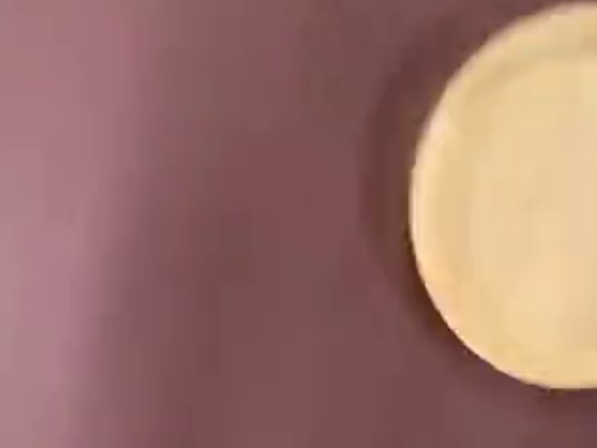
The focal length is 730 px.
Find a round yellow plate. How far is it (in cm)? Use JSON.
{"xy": [586, 183], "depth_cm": 37.3}
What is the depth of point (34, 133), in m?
0.338
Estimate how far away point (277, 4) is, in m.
0.342
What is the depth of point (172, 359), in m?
0.365
